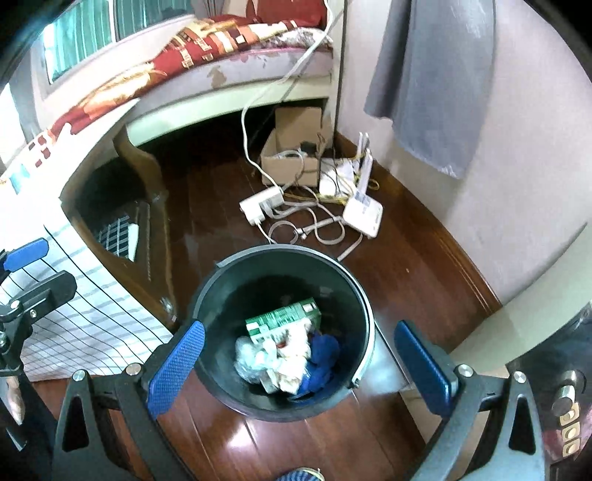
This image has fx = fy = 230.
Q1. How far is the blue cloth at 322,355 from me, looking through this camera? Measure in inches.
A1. 14.2 in

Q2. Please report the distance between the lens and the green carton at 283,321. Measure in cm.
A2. 37.6 cm

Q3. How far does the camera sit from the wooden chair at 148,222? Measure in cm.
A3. 59.1 cm

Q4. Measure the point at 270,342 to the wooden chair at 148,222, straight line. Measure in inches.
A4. 21.4 in

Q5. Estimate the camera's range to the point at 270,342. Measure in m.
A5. 0.353 m

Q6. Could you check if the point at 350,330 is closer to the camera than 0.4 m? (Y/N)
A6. Y

